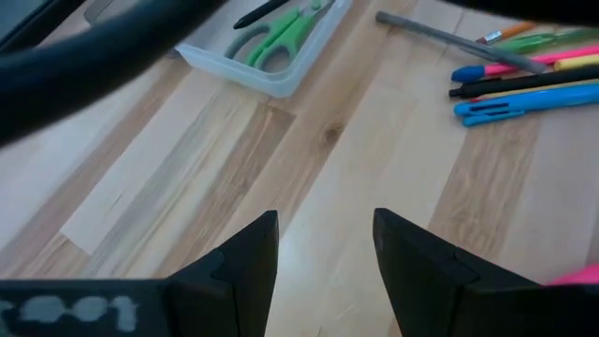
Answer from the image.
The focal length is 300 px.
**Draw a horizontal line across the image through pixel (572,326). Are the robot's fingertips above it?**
yes

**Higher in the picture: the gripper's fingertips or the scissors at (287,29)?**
the scissors at (287,29)

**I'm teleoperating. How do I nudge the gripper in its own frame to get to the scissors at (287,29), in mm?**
24 mm left, 85 mm up, 227 mm forward

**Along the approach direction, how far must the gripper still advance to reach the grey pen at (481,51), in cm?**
around 17.5 cm

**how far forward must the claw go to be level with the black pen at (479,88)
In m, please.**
around 0.152 m

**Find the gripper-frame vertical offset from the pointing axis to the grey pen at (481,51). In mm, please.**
65 mm up

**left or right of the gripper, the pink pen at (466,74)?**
right

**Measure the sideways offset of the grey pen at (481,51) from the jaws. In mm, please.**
140 mm right

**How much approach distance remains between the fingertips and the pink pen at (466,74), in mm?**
around 164 mm

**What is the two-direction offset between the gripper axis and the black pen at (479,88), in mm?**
131 mm right, 36 mm up

